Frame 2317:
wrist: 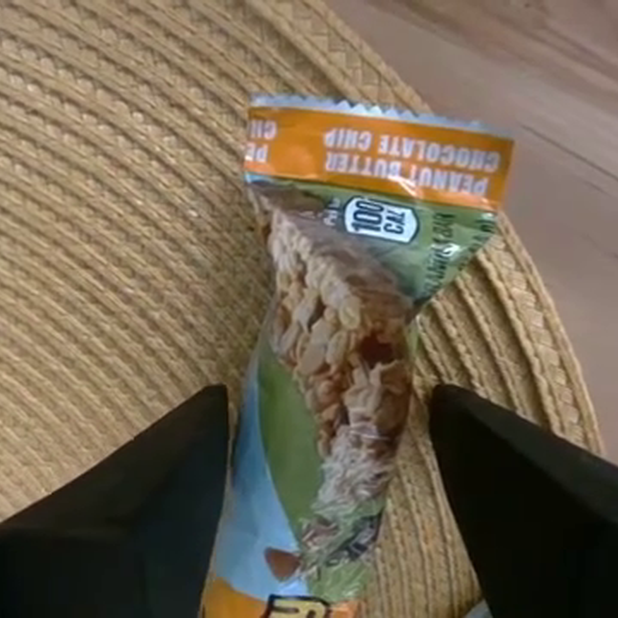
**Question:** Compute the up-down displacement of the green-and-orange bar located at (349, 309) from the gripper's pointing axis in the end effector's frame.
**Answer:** Up: 2.7cm.

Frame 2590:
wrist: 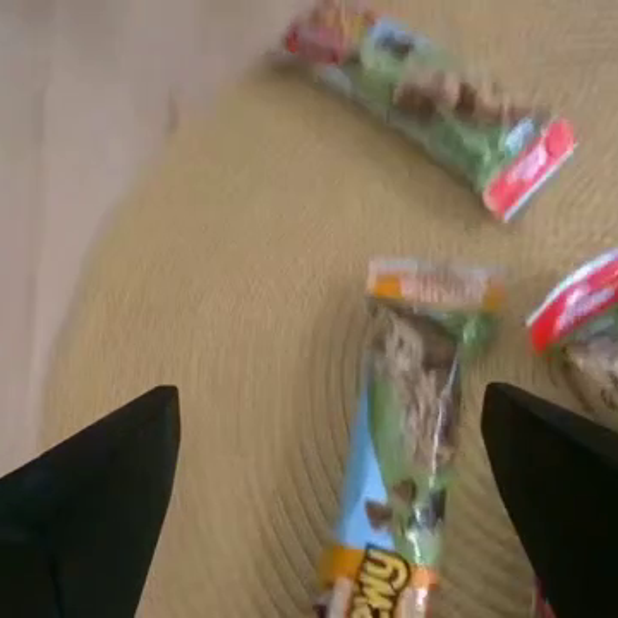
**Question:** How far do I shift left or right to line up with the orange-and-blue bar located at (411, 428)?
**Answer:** Right: 2.9cm.

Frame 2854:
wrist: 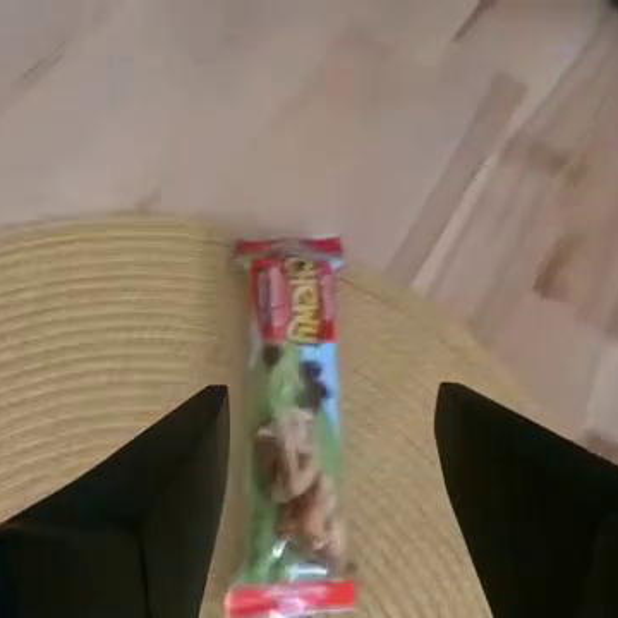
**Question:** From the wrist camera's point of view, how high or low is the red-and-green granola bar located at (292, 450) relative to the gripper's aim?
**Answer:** Down: 5.3cm.

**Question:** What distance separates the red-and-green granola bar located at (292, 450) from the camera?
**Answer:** 18.5cm.

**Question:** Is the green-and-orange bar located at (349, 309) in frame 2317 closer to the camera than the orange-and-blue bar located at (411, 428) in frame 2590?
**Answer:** Yep.

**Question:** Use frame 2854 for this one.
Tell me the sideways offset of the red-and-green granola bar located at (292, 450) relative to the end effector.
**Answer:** Left: 0.6cm.

